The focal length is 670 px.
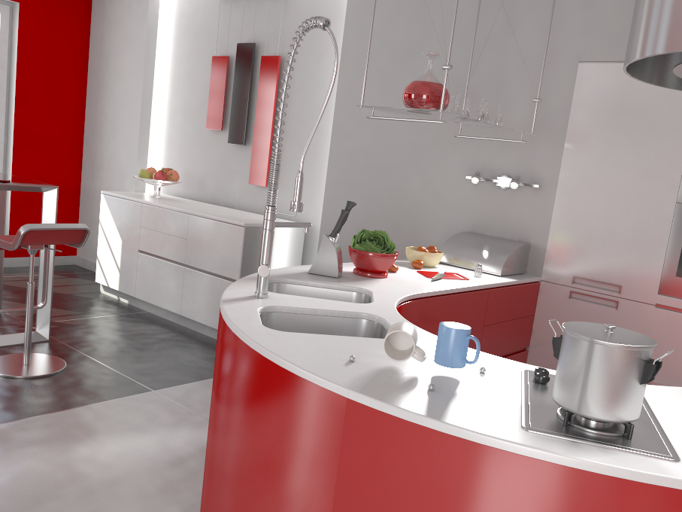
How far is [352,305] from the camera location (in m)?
2.33

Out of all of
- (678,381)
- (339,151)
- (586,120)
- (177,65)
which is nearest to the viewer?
(678,381)

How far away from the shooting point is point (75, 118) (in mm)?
6579

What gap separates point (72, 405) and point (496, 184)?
2564 mm

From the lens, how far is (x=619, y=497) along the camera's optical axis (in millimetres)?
1223

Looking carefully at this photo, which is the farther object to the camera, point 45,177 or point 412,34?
point 45,177

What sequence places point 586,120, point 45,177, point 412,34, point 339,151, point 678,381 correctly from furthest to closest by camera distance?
point 45,177, point 339,151, point 412,34, point 586,120, point 678,381

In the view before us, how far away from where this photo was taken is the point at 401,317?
2.24 metres

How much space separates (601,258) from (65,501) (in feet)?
8.97

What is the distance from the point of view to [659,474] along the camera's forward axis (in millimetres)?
1208

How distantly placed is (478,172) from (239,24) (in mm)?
2725

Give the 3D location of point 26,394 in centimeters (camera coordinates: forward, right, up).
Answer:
(340, -161, -71)

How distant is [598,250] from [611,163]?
45 centimetres

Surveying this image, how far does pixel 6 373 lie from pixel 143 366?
757 mm

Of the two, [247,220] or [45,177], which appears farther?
[45,177]

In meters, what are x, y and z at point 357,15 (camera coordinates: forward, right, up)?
(4.44, 0.11, 1.58)

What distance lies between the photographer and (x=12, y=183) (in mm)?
3981

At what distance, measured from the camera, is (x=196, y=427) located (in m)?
3.27

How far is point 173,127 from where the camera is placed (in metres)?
6.08

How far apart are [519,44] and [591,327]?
268 cm

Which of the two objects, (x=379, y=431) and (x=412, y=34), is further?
(x=412, y=34)

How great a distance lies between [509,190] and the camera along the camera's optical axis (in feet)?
12.4

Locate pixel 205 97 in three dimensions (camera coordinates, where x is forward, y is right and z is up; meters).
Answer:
(5.78, -1.17, 1.36)
